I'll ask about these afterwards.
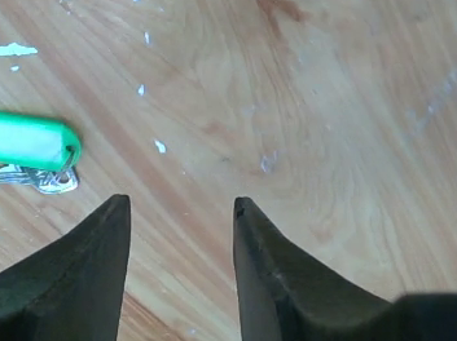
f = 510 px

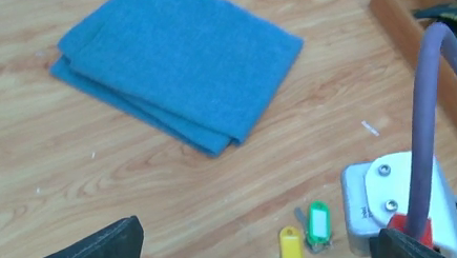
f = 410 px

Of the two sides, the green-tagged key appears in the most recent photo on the right.
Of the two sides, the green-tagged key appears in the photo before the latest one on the left.
